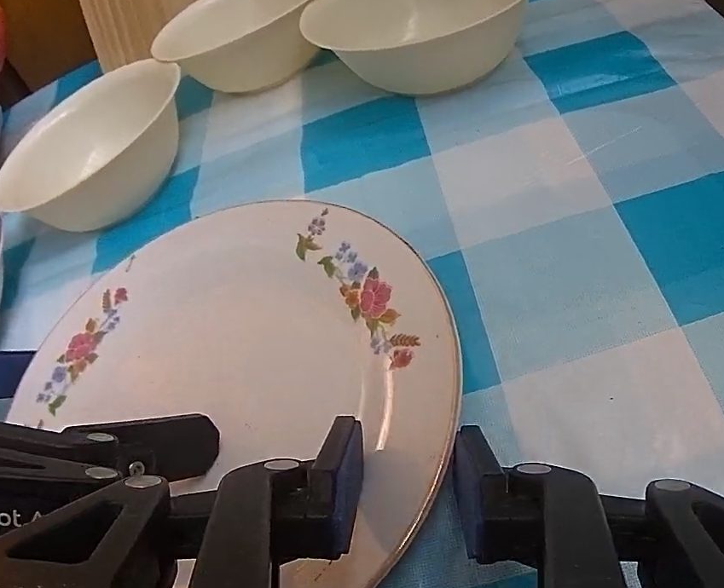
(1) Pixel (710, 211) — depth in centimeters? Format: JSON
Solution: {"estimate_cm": 19.3}
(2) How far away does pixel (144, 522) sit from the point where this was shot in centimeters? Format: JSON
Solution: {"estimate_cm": 7.8}
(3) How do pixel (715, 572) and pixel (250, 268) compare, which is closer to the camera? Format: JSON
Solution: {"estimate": "pixel (715, 572)"}
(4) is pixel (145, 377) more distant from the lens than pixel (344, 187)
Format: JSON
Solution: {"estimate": false}
